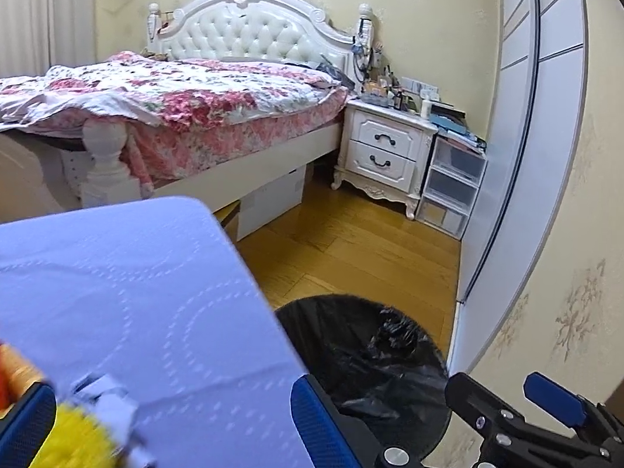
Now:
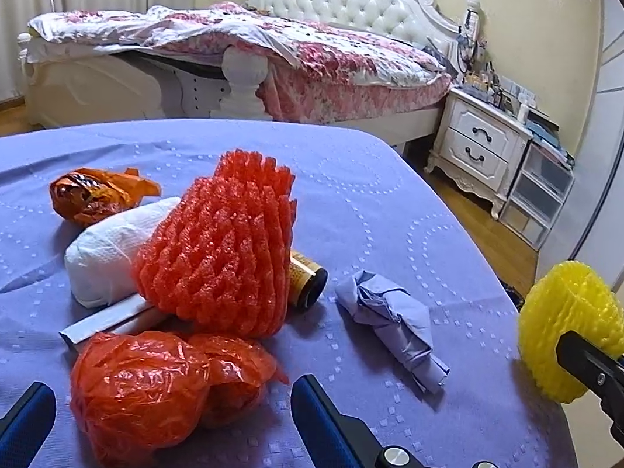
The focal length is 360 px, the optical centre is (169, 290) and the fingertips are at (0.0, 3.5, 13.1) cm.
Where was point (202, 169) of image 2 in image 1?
[3, 282]
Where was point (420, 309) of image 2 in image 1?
[124, 410]
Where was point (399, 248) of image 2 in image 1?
[158, 335]
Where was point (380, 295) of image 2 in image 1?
[94, 399]
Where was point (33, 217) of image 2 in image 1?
out of view
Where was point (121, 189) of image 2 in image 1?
out of view
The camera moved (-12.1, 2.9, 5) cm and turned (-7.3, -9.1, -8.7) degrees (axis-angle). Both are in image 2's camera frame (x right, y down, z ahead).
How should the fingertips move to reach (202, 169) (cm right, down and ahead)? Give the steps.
Same point in image 1: (3, 282)
Lens distortion: too large to triangulate
Depth ≈ 26.9 cm
Right of the camera ≈ 2.6 cm
Down from the camera ≈ -9.5 cm
Offset = (right, down, depth) - fingertips = (2.6, -9.5, 26.9) - (0.0, 3.5, 13.1) = (2.6, -13.0, 13.8) cm
Between the fingers? no
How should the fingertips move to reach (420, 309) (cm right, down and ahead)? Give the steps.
Same point in image 1: (124, 410)
Lens distortion: too large to triangulate
Depth ≈ 14.0 cm
Right of the camera ≈ 11.9 cm
Down from the camera ≈ 0.9 cm
Offset = (right, down, depth) - fingertips = (11.9, 0.9, 14.0) - (0.0, 3.5, 13.1) = (11.9, -2.6, 0.9) cm
Between the fingers? no
